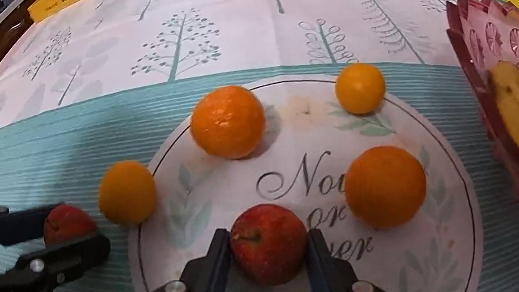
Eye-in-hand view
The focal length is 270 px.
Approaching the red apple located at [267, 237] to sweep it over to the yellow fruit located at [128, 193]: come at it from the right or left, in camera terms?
right
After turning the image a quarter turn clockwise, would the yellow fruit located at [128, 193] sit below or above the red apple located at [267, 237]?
above
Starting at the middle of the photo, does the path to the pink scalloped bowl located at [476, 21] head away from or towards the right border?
towards
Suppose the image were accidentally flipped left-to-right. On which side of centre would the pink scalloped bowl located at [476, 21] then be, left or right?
left
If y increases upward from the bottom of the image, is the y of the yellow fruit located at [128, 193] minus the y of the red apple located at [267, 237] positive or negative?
positive
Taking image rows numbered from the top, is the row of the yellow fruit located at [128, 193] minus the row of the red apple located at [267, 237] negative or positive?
negative
